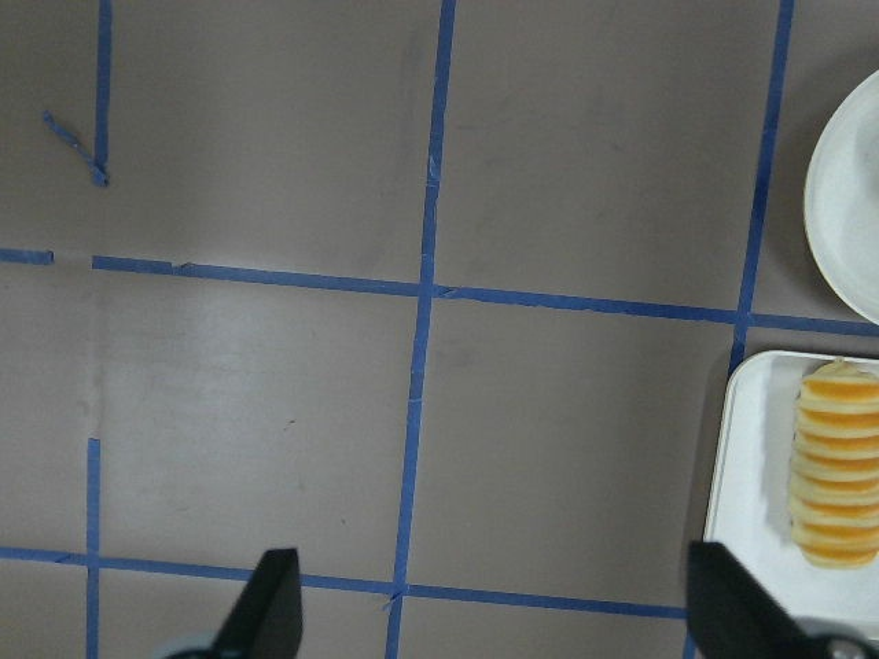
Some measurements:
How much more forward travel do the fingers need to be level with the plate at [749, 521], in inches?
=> 12.8
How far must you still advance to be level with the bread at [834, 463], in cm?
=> 28.7
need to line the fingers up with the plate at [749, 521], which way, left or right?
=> right
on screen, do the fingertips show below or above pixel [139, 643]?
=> above
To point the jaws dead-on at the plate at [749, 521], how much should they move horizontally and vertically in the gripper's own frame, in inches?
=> right 8.8 / down 4.8
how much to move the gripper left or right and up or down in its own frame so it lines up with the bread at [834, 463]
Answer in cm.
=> right 26.3 / down 6.5
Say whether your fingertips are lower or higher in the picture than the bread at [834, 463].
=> lower
